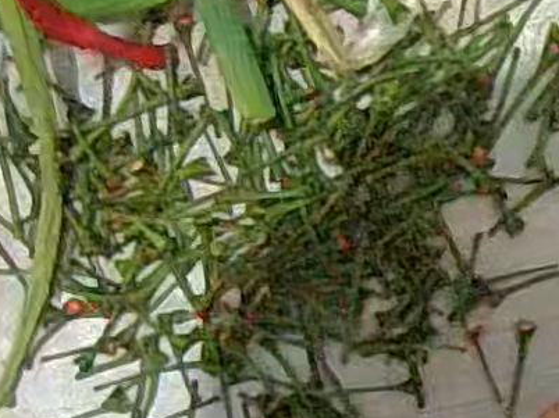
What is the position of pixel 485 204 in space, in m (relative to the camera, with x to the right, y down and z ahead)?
(0.082, -0.002, 0.381)

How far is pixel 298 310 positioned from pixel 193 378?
5.6cm

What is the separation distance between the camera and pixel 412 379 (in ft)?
1.306

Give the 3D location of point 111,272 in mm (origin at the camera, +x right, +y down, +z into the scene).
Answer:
(-71, 27, 405)

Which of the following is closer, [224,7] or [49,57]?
[224,7]

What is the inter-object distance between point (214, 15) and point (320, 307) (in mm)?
126

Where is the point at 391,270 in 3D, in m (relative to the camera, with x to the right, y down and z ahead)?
(0.046, 0.025, 0.389)

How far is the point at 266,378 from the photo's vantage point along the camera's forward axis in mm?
401

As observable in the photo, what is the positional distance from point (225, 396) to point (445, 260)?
11.0cm

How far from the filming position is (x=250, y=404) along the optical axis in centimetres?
40.5

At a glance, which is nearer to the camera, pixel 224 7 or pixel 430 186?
pixel 224 7

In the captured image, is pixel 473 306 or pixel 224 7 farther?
pixel 473 306

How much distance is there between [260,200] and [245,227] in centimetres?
1.3

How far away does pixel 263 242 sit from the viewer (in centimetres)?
38.7

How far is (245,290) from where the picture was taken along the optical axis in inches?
15.63

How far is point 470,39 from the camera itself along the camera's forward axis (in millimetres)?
375

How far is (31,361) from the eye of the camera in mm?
416

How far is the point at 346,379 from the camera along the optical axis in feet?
1.303

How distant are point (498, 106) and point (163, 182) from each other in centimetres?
13.8

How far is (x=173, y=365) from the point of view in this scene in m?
0.408

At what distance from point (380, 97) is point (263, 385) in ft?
0.425
